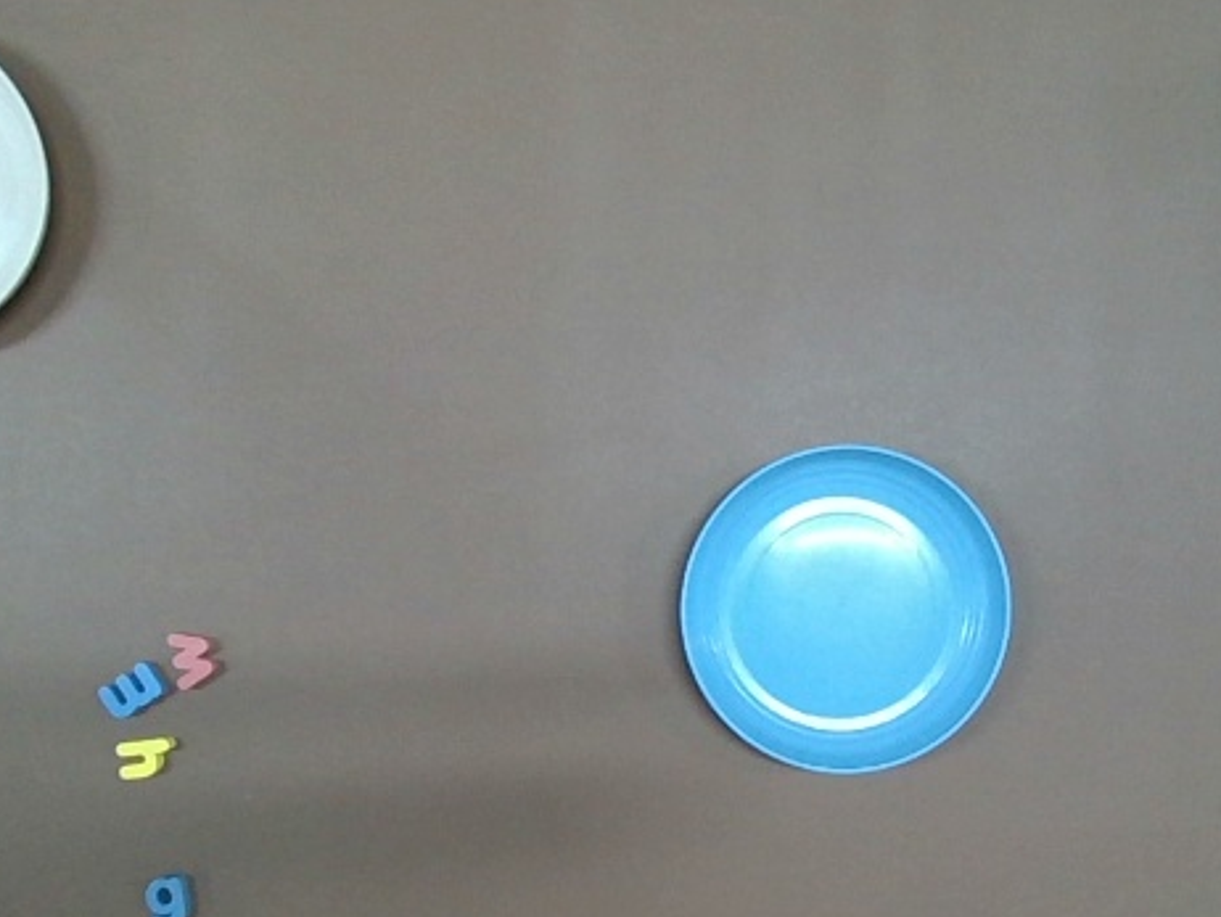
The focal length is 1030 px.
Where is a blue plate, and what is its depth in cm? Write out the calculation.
Pixel: (847, 609)
Edges: (683, 610), (1010, 610)
Size in pixels = 1010 - 683 = 327 px
Actual size ≈ 19.6 cm
Depth = focal length × actual size / size in pixels = 1030 × 19.6 / 327 = 61.7 cm
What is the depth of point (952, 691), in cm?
62.4
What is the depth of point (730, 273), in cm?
62.4
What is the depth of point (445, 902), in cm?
64.8
